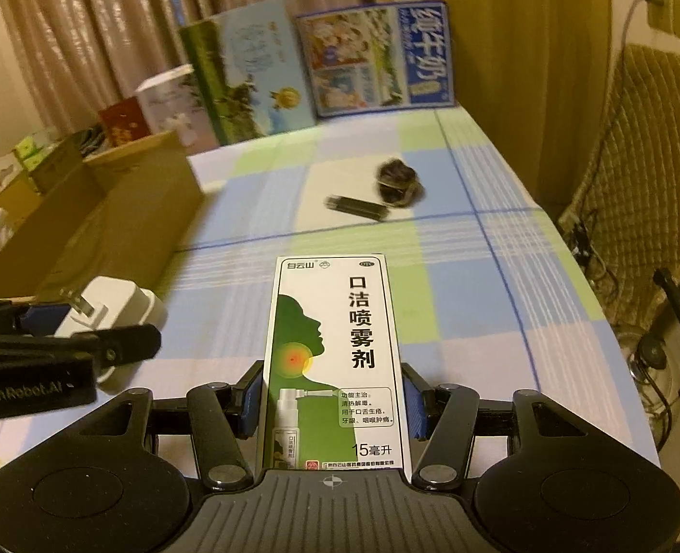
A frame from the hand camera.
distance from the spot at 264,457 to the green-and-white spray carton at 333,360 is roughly 1.7in
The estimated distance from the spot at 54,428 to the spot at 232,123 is 24.1in.
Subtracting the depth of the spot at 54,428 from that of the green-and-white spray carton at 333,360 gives -6.1in.
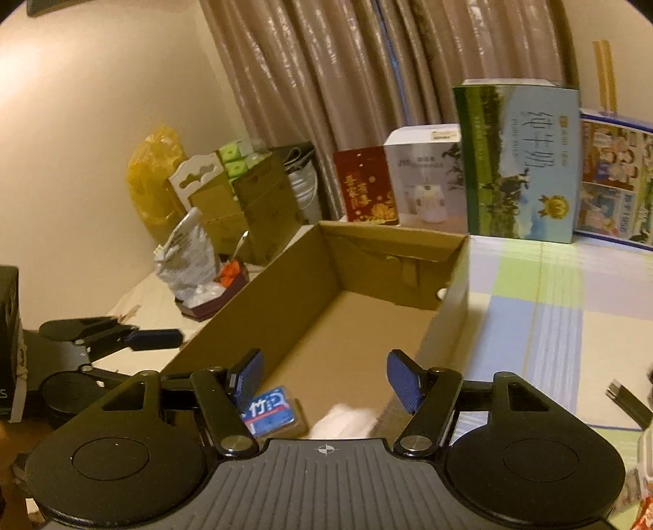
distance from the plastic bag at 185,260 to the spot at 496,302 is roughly 41.2in
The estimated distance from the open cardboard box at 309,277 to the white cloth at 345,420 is 8.0in.
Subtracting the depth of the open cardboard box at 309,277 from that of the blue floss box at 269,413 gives -4.7in.
